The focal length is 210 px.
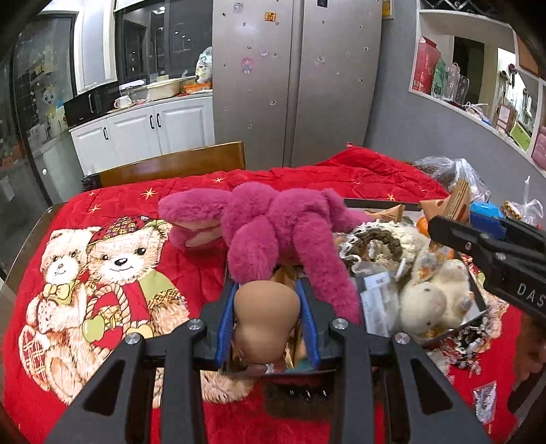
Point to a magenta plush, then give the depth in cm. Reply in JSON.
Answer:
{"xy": [273, 226], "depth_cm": 13.7}

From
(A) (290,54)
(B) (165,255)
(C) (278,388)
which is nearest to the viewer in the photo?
(C) (278,388)

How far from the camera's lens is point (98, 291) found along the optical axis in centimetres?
18.2

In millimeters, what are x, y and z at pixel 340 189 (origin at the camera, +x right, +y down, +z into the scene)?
(123, -60, 368)

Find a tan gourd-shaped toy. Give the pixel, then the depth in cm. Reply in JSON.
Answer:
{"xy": [265, 315], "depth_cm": 8.4}

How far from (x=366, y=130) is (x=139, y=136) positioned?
1.602 metres

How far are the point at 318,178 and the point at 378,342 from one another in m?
0.354

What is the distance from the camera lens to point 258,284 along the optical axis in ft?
0.310

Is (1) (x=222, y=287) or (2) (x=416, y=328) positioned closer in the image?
(2) (x=416, y=328)

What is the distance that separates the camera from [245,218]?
5.62 inches

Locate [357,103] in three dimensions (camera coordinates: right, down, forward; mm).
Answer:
(486, -680, 999)

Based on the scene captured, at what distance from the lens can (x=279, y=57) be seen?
0.805 m

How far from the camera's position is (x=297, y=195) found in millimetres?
148

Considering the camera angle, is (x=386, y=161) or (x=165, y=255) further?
(x=386, y=161)

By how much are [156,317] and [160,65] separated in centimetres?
204.9

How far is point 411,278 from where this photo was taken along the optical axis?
0.171 meters

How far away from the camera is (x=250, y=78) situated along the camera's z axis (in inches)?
34.17

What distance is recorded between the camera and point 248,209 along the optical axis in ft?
0.476

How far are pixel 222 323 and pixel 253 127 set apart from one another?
3.676ft
